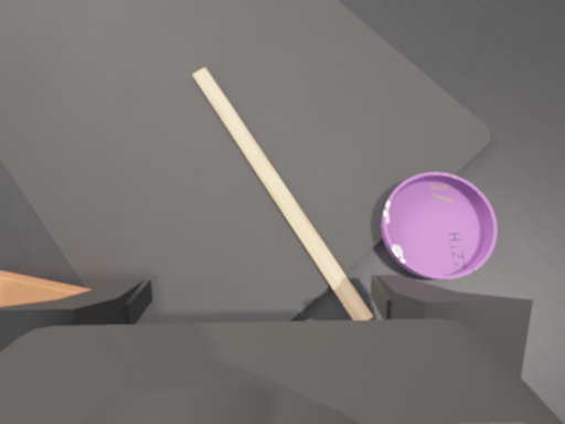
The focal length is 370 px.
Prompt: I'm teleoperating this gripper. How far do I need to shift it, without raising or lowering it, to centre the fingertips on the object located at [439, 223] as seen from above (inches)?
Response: 3 inches

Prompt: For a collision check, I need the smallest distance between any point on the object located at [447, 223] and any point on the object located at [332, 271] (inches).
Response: 1 inch

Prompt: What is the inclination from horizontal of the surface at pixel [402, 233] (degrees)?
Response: 0 deg

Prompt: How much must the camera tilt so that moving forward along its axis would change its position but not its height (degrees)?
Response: 74 deg

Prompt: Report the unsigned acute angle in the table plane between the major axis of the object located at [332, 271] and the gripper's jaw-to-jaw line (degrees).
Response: 59 deg

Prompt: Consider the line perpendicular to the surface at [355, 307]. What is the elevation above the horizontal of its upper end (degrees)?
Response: 89 deg

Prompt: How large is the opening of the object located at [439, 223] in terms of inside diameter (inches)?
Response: 2 inches

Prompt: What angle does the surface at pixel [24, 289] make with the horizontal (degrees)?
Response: 1 deg

